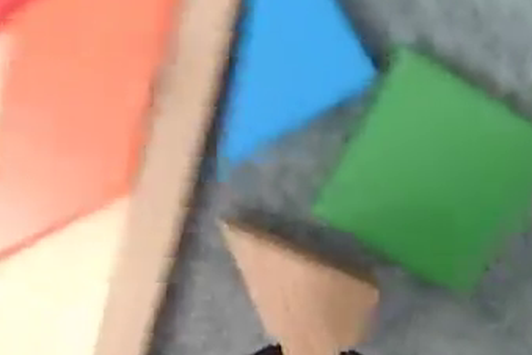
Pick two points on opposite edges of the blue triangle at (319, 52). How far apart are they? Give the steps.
Physical size ~ 2.4 cm
Endpoints: (240, 37), (373, 63)
Size in pixels = sqrt((373 - 240)**2 + (63 - 37)**2) = 136 px
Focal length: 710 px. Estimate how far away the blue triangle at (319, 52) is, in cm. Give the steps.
Distance from the camera = focal length * physical size / size in pixels = 710 * 2.4 / 136 = 12.5 cm
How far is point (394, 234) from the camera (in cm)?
13.6
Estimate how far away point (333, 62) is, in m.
0.127
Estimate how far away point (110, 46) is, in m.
0.123
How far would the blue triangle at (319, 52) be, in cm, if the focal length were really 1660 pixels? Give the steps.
Distance from the camera = focal length * physical size / size in pixels = 1660 * 2.4 / 136 = 29.3 cm
